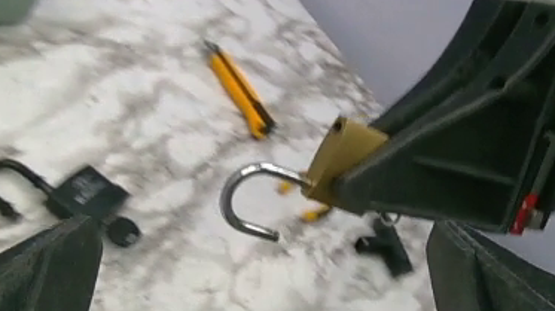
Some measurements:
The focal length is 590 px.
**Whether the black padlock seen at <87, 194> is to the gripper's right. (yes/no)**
no

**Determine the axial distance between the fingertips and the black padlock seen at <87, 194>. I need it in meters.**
0.208m

